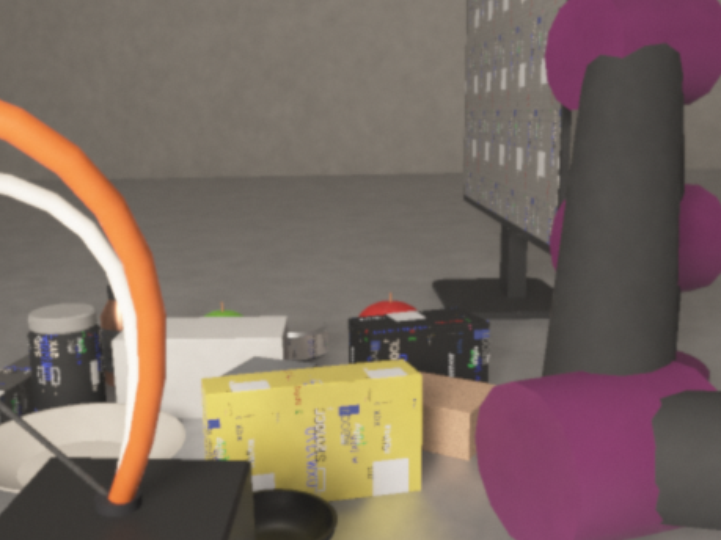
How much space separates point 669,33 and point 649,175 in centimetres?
16.8

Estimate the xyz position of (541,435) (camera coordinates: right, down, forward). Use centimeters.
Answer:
(10.0, 9.3, 45.2)

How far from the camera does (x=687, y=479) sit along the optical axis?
0.439 metres

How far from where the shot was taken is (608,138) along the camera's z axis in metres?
0.615

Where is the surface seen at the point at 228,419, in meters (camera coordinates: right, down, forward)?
(-0.091, 0.103, 0.524)

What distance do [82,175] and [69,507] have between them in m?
0.165

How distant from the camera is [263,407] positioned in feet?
1.737

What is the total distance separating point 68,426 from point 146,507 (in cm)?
37.7

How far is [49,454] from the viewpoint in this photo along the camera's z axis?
0.617 metres

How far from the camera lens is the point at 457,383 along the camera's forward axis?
68.9 cm

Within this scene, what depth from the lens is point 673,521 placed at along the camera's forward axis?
45.7 centimetres

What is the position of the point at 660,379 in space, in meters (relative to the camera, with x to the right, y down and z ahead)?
(0.174, 0.064, 0.482)

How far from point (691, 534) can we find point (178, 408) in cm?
42.1

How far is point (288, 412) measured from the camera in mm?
536

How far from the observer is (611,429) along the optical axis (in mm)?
443

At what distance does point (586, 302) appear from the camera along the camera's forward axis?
0.524 meters

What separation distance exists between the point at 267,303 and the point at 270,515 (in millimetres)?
648
